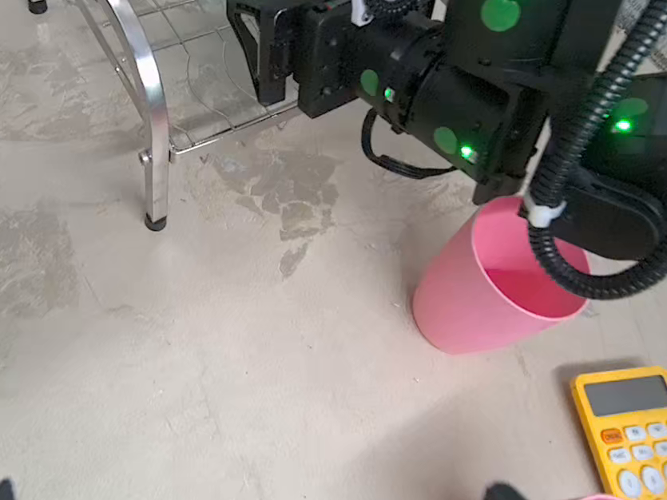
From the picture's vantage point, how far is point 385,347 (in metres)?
0.408

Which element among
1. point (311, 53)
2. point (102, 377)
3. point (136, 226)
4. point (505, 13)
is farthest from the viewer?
point (136, 226)

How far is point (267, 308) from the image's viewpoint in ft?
1.273

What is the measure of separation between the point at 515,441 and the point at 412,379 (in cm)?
8.1

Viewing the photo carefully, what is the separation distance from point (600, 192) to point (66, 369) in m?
0.306

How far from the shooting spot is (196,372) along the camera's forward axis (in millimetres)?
352

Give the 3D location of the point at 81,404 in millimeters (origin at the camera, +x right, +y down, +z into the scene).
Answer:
(-158, 90, 318)

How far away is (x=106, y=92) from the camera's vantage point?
41.6cm

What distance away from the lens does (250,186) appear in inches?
16.80

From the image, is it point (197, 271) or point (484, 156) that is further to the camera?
point (197, 271)

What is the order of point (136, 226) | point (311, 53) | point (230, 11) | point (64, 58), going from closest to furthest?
point (311, 53), point (230, 11), point (136, 226), point (64, 58)

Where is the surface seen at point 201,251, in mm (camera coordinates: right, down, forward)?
(-100, 0, 388)

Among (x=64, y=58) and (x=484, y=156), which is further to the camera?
(x=64, y=58)

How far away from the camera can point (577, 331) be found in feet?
1.561

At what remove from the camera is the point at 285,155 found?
1.479ft

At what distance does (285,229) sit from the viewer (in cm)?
42.1

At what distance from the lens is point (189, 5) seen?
488mm

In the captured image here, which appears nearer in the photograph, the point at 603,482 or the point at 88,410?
the point at 88,410

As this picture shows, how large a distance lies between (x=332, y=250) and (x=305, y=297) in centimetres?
4.6

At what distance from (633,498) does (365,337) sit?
200mm

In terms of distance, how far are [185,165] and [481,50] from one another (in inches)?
9.74

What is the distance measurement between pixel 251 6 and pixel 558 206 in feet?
0.650

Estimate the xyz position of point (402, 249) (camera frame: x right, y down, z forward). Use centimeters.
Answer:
(5.1, -0.2, 45.2)
